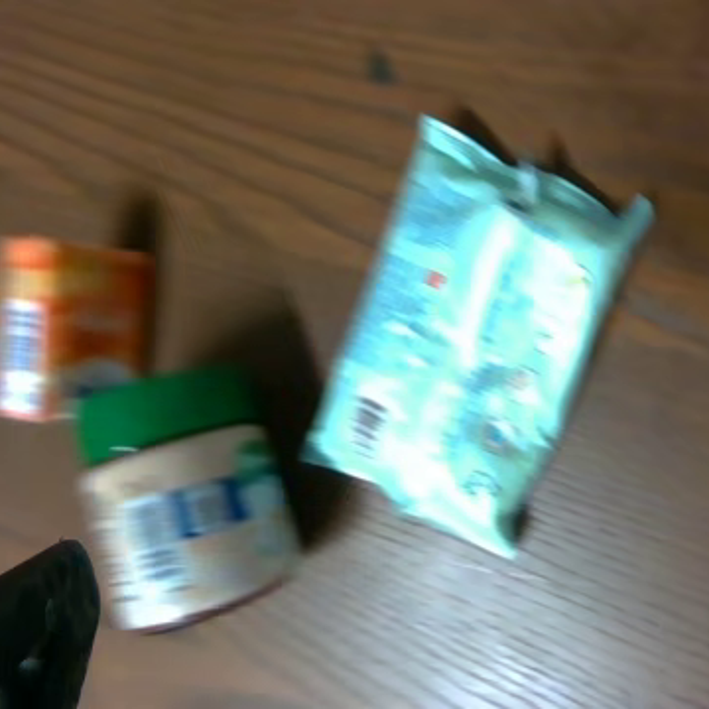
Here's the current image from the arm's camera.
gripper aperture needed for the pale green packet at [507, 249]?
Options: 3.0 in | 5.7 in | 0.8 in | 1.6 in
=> 3.0 in
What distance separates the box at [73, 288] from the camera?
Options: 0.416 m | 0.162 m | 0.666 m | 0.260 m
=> 0.260 m
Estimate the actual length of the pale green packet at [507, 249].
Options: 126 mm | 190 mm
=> 126 mm
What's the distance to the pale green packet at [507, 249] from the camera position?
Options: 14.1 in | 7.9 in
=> 7.9 in
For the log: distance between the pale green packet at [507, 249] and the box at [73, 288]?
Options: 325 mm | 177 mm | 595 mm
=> 177 mm
